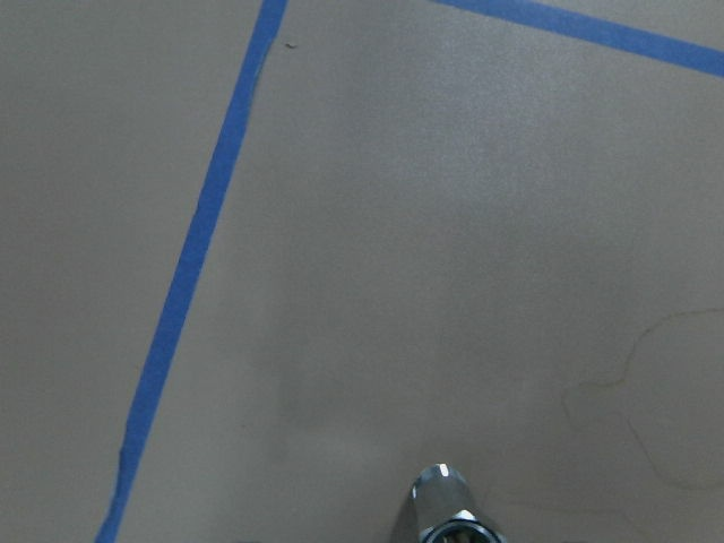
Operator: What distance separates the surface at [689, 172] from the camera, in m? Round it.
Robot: Looks like 0.21 m.
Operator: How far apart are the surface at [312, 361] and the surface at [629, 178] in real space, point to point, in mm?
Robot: Looks like 145 mm.
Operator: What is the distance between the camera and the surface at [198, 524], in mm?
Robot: 205 mm, roughly.
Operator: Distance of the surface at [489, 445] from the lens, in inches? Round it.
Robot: About 8 in from the camera.
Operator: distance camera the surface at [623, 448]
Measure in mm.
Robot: The surface at [623, 448] sits about 201 mm away.
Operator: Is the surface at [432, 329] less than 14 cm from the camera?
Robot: no
